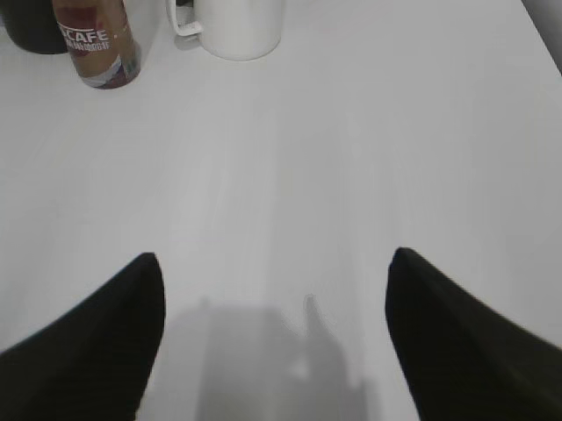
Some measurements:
Which is more close to camera, the surface at <488, 112> or the surface at <310, 332>? Answer in a sentence.
The surface at <310, 332> is in front.
is the surface at <134, 102> closer than 50 centimeters to the camera
(Y/N)
Y
How much further away from here is the surface at <188, 262> than the surface at <380, 397>? Tell me briefly.
4.2 centimeters.
Is it the surface at <333, 281> or the surface at <137, 354> that's closer to the camera? Answer in a sentence.
The surface at <137, 354> is closer.
The surface at <188, 262> and the surface at <137, 354>: distance? Answer in a sentence.
They're about 19.7 centimeters apart.
Could you work out the distance between the surface at <333, 281> and the surface at <134, 102>? Answer in a sentence.
I get 23.2 centimeters.
